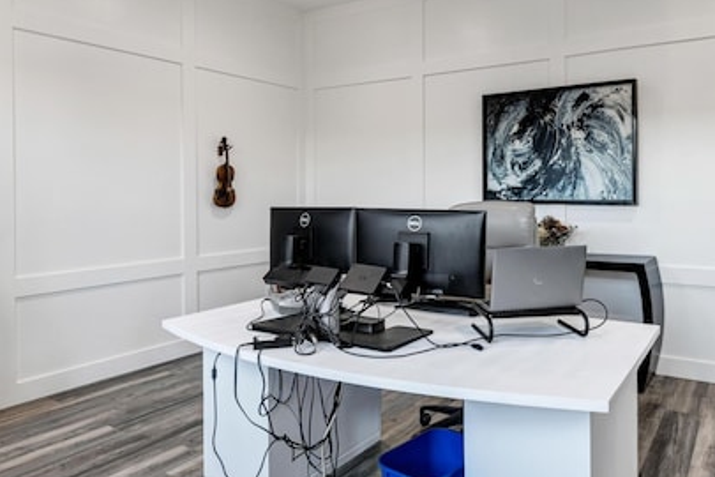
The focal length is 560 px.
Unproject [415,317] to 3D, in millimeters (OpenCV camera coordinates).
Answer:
(245, 317, 2291)

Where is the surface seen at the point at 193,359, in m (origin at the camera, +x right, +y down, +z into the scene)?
(-1.18, 0.87, 4.32)

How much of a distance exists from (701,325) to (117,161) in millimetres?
3958

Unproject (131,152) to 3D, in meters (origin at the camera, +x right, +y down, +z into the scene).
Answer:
(-1.52, -0.59, 3.95)

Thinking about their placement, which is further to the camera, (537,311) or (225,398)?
(225,398)

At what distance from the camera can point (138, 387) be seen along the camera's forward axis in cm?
375

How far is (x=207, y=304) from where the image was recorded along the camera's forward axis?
14.7ft

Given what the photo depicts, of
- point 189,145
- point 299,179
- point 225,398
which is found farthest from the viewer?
point 299,179

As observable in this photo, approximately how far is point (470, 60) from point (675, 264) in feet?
6.83

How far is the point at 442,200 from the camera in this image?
14.5 ft

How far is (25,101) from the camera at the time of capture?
344 centimetres

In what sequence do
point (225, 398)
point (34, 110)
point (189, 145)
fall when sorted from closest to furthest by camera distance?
point (225, 398) → point (34, 110) → point (189, 145)

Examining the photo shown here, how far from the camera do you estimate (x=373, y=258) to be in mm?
2079

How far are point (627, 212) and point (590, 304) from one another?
0.69 m

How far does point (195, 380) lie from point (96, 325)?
0.72 metres

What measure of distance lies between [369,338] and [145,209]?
8.70ft

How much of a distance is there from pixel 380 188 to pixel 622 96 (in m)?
2.11

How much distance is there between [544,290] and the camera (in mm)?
1911

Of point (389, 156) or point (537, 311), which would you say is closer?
point (537, 311)

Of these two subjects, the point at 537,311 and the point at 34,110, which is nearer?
the point at 537,311

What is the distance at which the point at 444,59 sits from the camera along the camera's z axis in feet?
14.1

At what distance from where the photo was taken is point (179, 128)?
4.20 metres

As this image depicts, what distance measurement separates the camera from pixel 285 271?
2.27m
